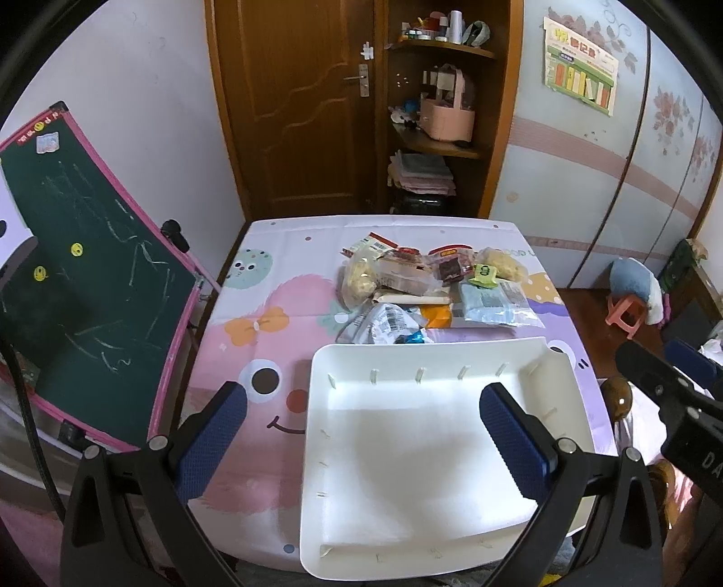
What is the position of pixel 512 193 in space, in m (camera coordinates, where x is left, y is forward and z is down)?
(-0.612, 0.922, -0.449)

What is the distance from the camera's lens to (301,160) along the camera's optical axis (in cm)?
142.4

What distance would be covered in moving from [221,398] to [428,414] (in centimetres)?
29.3

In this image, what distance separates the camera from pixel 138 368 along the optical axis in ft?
1.423

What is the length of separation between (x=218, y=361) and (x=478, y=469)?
15.48 inches

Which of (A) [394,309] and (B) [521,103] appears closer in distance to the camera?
(A) [394,309]

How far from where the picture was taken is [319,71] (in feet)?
3.326

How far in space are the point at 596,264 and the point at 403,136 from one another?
1316mm

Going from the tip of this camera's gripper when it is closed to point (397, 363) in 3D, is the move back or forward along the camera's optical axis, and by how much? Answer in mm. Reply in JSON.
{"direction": "forward", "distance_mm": 198}

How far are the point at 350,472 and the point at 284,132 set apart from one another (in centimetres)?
158.2

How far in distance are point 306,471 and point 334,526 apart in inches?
3.93

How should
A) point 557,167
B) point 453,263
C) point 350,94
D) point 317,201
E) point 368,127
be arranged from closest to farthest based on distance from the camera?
1. point 453,263
2. point 557,167
3. point 350,94
4. point 368,127
5. point 317,201

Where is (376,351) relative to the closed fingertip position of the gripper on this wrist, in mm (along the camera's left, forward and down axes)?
(-20, 181, 17)

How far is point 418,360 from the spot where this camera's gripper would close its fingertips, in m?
0.211

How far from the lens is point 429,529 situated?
0.752 ft

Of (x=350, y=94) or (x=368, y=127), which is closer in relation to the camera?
(x=350, y=94)

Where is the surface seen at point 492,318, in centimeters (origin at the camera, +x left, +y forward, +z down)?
(-18.6, 35.4, 1.7)

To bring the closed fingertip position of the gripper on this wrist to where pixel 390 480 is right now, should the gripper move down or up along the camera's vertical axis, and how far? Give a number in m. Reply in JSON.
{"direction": "down", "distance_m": 0.166}

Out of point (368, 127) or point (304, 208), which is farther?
point (304, 208)

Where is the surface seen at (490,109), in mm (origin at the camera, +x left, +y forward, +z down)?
(-457, 705, -689)

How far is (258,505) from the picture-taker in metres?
0.250

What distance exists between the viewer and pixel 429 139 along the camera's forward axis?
94.2 cm

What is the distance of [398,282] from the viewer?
0.398 m

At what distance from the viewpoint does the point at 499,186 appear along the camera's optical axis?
0.902m

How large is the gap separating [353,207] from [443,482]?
1655 millimetres

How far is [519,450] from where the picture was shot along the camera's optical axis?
69mm

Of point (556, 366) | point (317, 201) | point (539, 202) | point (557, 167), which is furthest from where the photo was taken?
point (317, 201)
